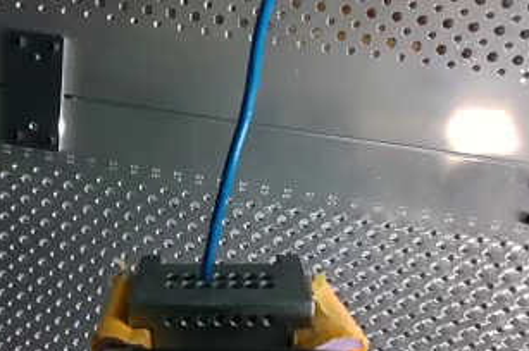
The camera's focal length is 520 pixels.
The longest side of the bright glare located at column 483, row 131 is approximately 2 in.
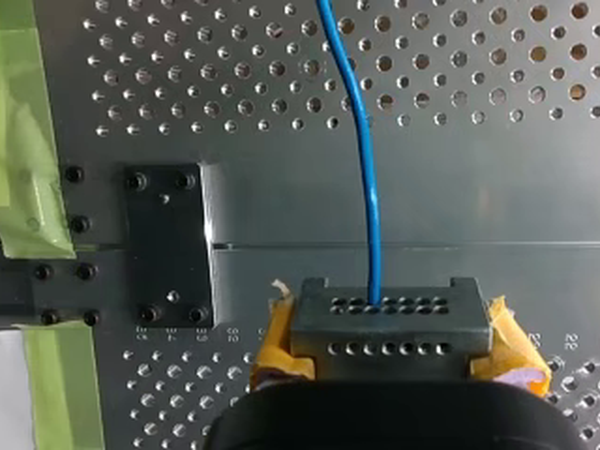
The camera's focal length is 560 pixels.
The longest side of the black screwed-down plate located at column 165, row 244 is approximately 4 in.
